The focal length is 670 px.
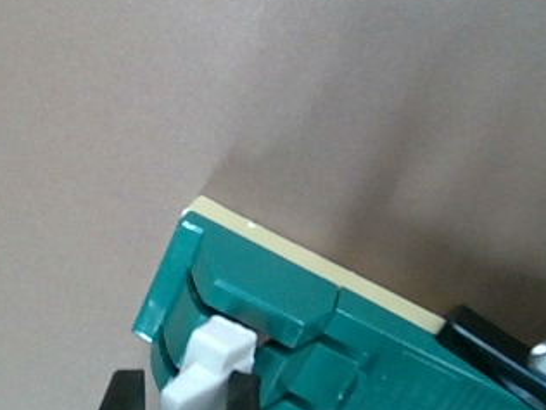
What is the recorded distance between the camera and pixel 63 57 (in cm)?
21.2

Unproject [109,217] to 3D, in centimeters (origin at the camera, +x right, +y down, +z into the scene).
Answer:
(-5.6, 0.4, 22.6)

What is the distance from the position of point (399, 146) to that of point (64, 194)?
0.113 m

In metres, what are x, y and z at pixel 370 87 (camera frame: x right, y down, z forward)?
(0.029, -0.035, 0.199)

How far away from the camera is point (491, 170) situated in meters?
0.200

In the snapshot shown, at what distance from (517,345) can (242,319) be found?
8.3cm

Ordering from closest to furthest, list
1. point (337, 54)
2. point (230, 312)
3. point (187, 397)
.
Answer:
point (187, 397) → point (230, 312) → point (337, 54)

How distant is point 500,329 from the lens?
205 millimetres

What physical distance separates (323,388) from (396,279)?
0.043 m

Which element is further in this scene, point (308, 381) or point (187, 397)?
point (308, 381)

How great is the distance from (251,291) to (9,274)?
0.357 ft

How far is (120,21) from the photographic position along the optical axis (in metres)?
0.206

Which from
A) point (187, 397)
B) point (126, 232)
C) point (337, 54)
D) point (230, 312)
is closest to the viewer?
point (187, 397)

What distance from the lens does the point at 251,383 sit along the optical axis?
0.153m

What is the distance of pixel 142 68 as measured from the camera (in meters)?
0.209

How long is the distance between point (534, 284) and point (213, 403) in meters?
0.108

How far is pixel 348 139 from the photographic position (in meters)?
0.205

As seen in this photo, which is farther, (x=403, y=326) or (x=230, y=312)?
(x=403, y=326)

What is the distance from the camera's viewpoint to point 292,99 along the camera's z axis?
0.204 meters

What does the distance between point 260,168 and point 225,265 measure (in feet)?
0.134

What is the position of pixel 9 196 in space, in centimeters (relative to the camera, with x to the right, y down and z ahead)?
(-9.3, -0.3, 23.0)

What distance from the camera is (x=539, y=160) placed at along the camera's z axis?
0.197m

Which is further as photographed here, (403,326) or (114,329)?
(114,329)
